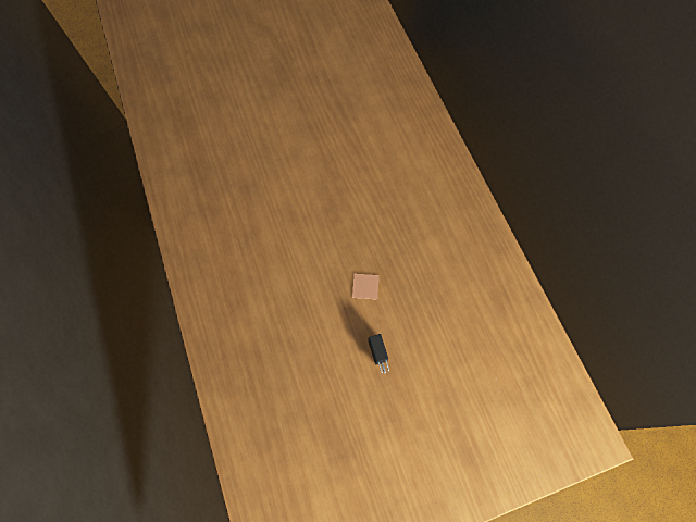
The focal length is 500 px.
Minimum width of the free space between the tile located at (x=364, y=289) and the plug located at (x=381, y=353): 3 in
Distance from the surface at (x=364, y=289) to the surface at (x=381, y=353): 5 in
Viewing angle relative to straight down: 21°
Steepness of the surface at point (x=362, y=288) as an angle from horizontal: 0°
